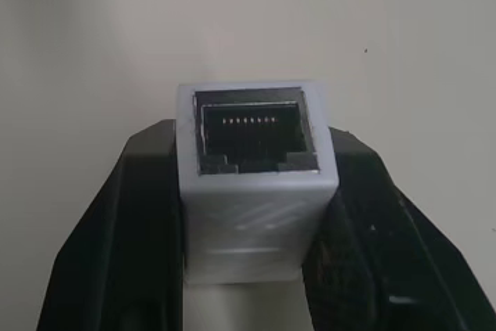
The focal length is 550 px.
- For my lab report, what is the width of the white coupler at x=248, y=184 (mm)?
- 21 millimetres
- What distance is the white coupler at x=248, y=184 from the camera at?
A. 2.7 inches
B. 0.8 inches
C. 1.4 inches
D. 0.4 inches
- A.
